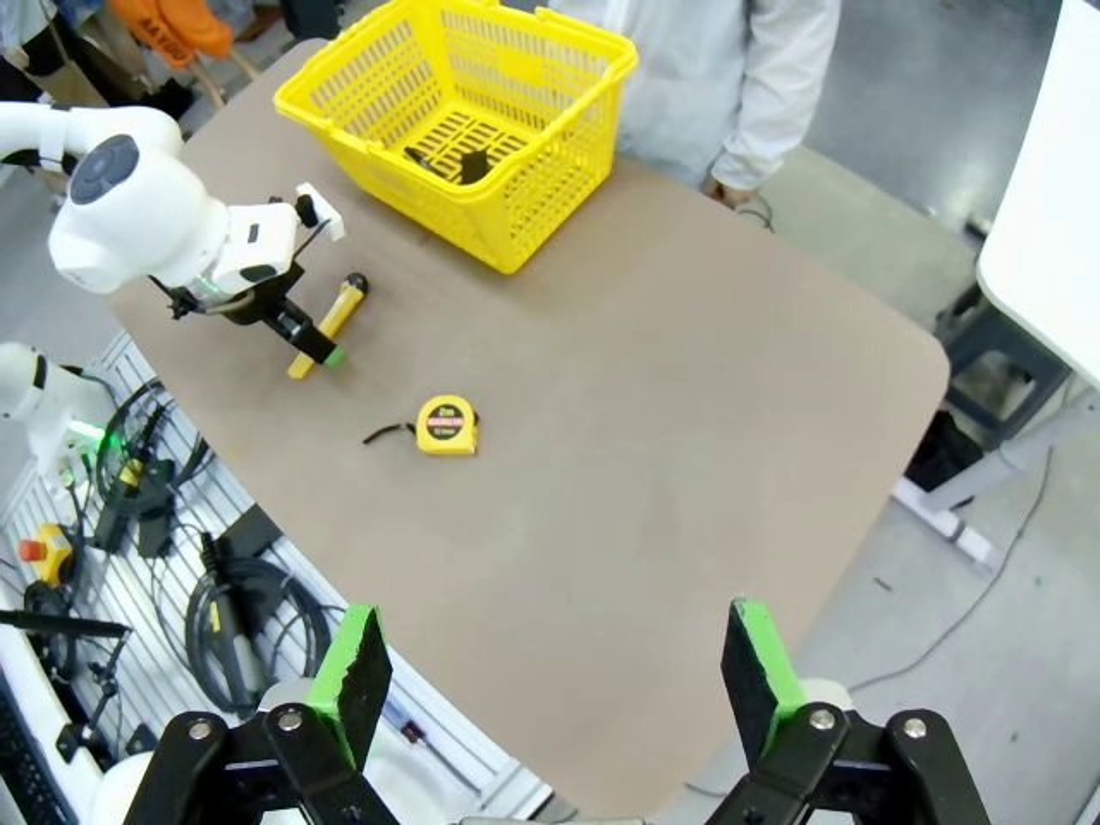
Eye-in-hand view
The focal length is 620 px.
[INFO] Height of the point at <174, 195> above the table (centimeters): 30.7
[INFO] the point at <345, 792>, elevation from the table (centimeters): 49.0
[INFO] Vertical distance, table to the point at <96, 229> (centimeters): 33.2
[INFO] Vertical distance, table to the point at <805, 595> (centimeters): 0.0
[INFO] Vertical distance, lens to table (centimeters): 57.4
